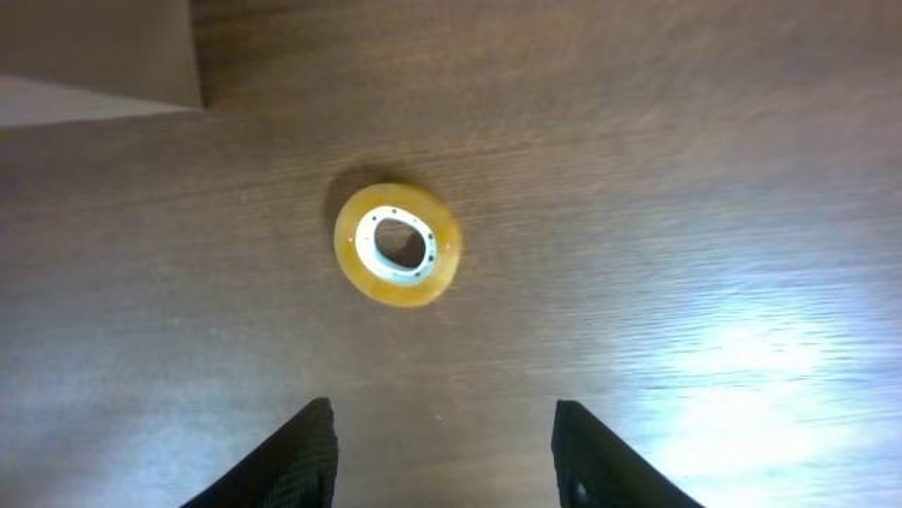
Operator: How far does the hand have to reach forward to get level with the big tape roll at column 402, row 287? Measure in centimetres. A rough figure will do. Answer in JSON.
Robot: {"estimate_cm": 11}
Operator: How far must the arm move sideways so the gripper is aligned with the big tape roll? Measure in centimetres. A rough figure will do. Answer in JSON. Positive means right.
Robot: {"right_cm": -2}
